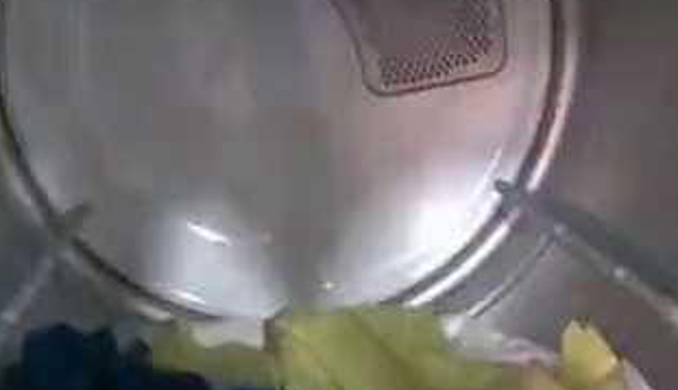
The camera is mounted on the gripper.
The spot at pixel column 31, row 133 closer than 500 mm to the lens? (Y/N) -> N
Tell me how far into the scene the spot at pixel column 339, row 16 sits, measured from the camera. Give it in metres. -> 0.727 m
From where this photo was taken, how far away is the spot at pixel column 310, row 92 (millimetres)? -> 745 mm
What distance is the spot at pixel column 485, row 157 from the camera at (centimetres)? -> 76.4 cm
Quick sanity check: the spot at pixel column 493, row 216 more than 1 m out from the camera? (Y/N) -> N
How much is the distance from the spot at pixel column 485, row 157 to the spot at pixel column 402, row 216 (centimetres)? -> 10.7 cm
